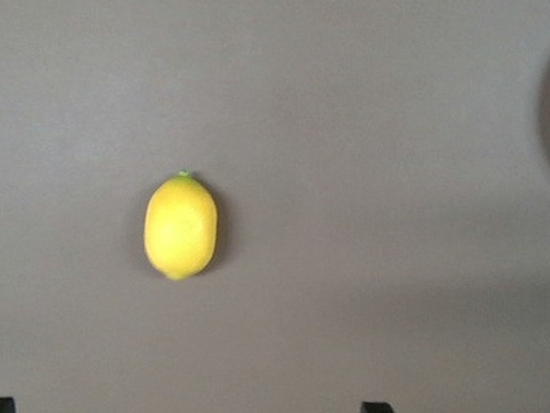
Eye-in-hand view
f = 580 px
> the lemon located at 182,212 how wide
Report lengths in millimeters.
59 mm
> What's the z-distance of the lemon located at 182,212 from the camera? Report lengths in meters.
0.488 m
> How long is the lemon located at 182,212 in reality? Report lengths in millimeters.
93 mm
